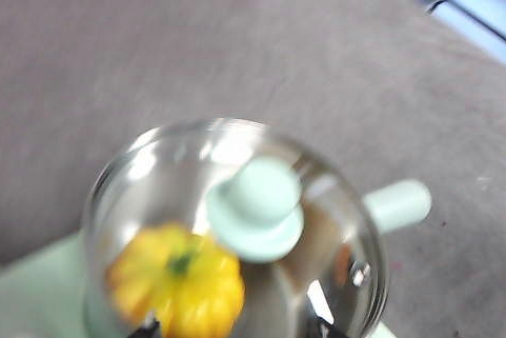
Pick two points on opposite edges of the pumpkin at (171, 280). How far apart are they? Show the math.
Physical size ≈ 7.3 cm
Edge pixels: (124, 248), (233, 322)
Size in the image = √((233 − 124)² + (322 − 248)²) = 132 px
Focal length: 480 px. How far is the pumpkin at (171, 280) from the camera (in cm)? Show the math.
Distance from the camera = focal length × physical size ÷ size in the image = 480 × 7.3 ÷ 132 = 26.5 cm
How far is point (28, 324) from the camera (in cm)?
24.5
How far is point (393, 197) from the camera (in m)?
0.33
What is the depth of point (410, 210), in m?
0.33
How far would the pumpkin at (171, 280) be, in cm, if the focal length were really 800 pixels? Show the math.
Distance from the camera = focal length × physical size ÷ size in the image = 800 × 7.3 ÷ 132 = 44.2 cm
